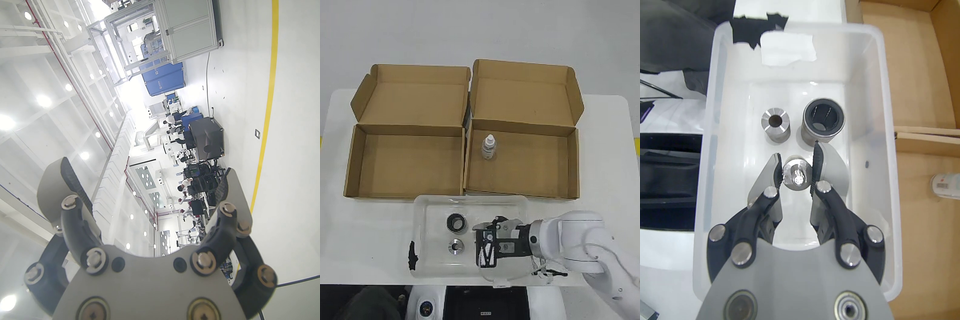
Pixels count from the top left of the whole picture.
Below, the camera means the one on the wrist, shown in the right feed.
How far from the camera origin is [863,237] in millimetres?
70

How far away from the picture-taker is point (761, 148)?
238 millimetres

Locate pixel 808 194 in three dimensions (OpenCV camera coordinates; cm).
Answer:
(1.3, 5.5, 23.2)

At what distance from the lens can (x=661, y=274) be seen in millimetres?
433

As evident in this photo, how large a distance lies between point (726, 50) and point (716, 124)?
10.1 cm

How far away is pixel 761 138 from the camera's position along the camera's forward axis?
0.786 ft

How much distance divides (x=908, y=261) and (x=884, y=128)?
227 mm

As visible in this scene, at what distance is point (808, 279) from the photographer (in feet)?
0.171

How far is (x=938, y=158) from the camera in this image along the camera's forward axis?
236mm

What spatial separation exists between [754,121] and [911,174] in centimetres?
27.9

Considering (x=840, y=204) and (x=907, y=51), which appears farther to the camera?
(x=907, y=51)

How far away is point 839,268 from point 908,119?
0.282m

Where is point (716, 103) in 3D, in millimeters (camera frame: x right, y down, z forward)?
(-89, -59, 150)

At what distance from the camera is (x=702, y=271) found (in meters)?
0.132

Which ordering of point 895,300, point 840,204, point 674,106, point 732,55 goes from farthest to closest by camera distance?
point 674,106 → point 895,300 → point 732,55 → point 840,204

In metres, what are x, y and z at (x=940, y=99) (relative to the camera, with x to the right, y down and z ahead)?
(0.266, -0.114, 0.246)

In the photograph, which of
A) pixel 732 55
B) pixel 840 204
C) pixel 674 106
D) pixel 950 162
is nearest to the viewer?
pixel 840 204

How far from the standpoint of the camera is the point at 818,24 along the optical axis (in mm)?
155

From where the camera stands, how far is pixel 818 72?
228 mm

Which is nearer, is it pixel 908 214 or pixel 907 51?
pixel 908 214

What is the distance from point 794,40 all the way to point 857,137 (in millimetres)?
155

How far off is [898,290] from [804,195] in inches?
5.98

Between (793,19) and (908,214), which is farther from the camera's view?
(793,19)
